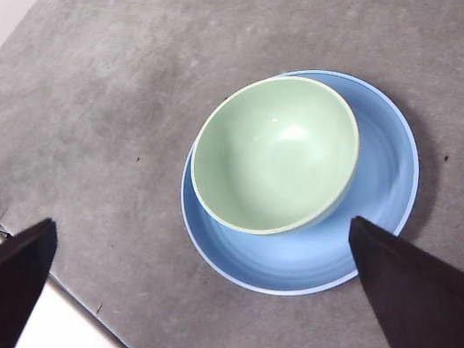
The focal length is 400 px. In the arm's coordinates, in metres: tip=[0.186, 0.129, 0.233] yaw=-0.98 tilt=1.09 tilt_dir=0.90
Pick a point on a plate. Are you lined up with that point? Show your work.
Plate: pixel (305, 261)
Where the gripper would land, going straight down: (360, 341)
Offset right in the picture ≈ -0.027 m
Offset up in the picture ≈ 0.055 m
Picture right, in the arm's axes = (cos(yaw), sin(yaw)) = (cos(-0.98), sin(-0.98)) = (0.557, -0.830)
Picture up, in the arm's axes = (-sin(yaw), cos(yaw)) = (0.830, 0.557)
Move = offset right × picture right + offset up × picture up = -0.027 × (0.557, -0.830) + 0.055 × (0.830, 0.557) = (0.031, 0.053) m
Goal = tip + move = (0.186, 0.129) + (0.031, 0.053) = (0.217, 0.182) m
Distance to move = √(0.031² + 0.053²) = 0.061 m
Lined up (within 0.02 m)? 0.061 ≥ 0.02, so no
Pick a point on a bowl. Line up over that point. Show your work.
Bowl: pixel (275, 153)
Where the gripper would land, going straight down: (360, 341)
Offset right in the picture ≈ -0.037 m
Offset up in the picture ≈ 0.156 m
Picture right, in the arm's axes = (cos(yaw), sin(yaw)) = (cos(-0.98), sin(-0.98)) = (0.557, -0.830)
Picture up, in the arm's axes = (-sin(yaw), cos(yaw)) = (0.830, 0.557)
Move = offset right × picture right + offset up × picture up = -0.037 × (0.557, -0.830) + 0.156 × (0.830, 0.557) = (0.109, 0.118) m
Goal = tip + move = (0.186, 0.129) + (0.109, 0.118) = (0.295, 0.247) m
Distance to move = √(0.109² + 0.118²) = 0.161 m
Lined up before moving (within 0.02 m)? 0.161 ≥ 0.02, so no
